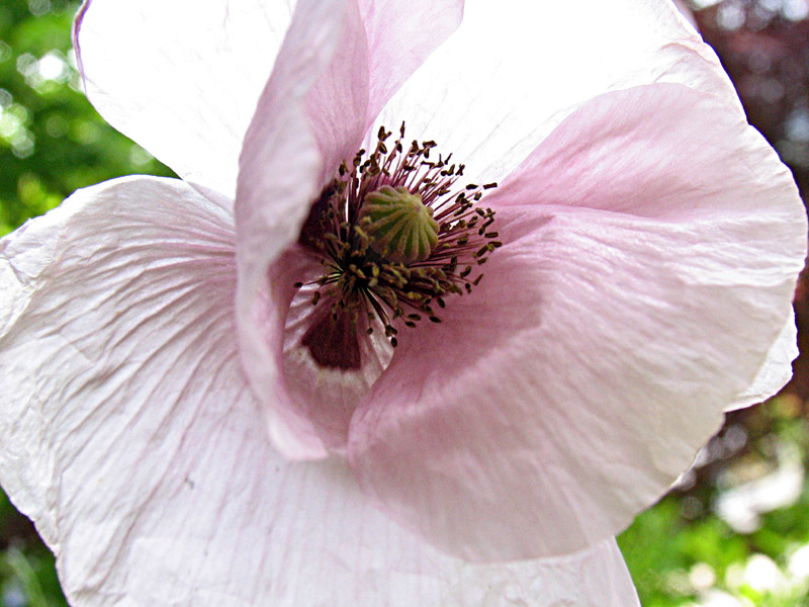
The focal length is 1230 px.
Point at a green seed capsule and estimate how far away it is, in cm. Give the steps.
Pixel: (398, 225)
Opposite edges: (369, 193), (429, 256)
Size in pixels = √((429 - 369)² + (256 - 193)²) = 87 px
Real size ≈ 1.2 cm
Depth = focal length × real size / size in pixels = 1230 × 1.2 / 87 = 17.0 cm
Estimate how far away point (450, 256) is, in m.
0.176
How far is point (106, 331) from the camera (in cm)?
15.4
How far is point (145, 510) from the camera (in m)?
0.148
